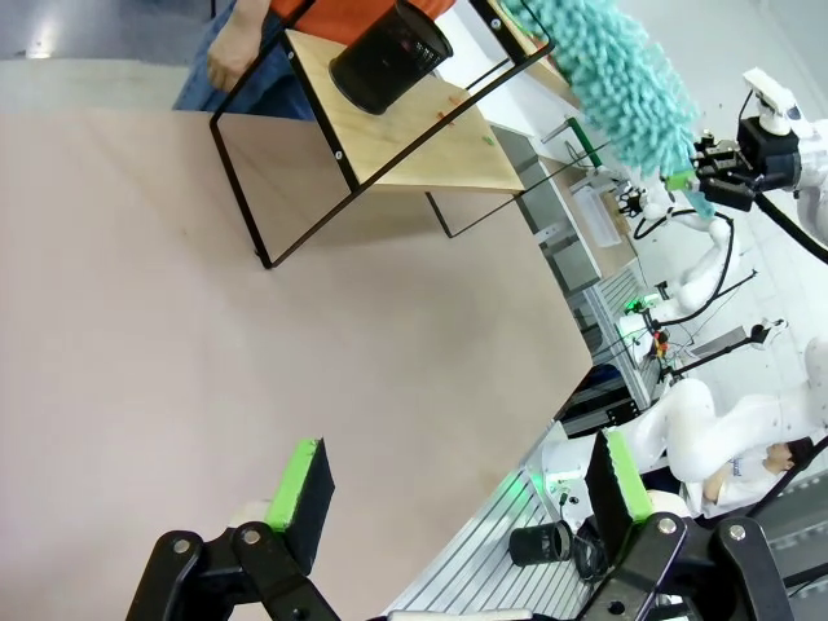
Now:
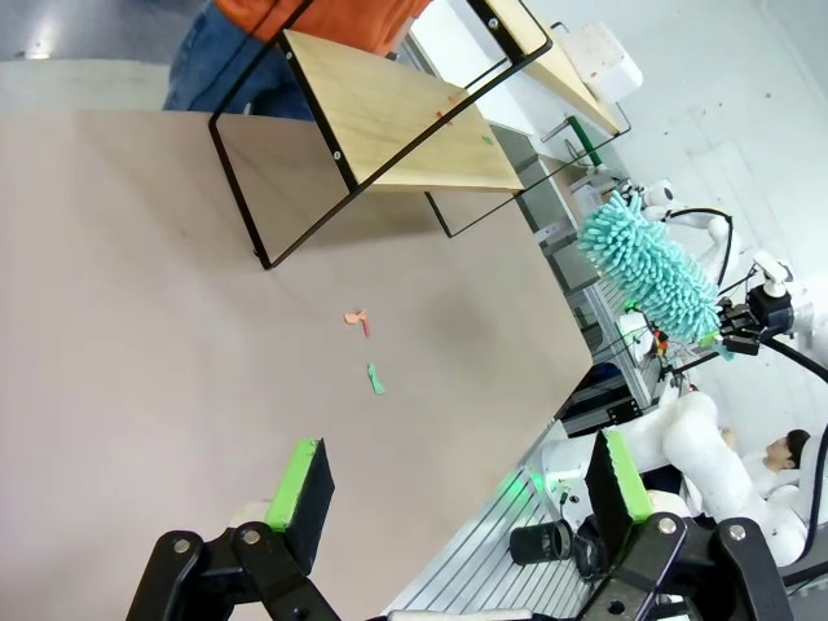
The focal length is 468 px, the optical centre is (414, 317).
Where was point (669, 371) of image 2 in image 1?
[668, 373]
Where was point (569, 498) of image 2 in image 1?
[569, 499]
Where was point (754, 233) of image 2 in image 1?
[754, 235]
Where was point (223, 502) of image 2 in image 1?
[223, 502]
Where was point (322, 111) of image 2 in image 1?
[324, 111]
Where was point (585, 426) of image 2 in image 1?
[584, 427]
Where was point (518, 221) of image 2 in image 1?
[518, 222]
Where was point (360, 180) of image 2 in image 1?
[361, 180]
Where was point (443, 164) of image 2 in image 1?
[443, 165]
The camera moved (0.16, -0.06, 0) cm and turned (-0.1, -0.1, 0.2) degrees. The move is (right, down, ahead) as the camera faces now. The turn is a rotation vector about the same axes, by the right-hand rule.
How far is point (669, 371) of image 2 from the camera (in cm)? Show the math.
Match in image 1: (668, 373)
Lens distortion: too large to triangulate
Depth by eye: about 234.1 cm
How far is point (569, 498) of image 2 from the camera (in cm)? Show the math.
Match in image 1: (569, 499)
Lens distortion: too large to triangulate
Depth by eye: about 95.0 cm
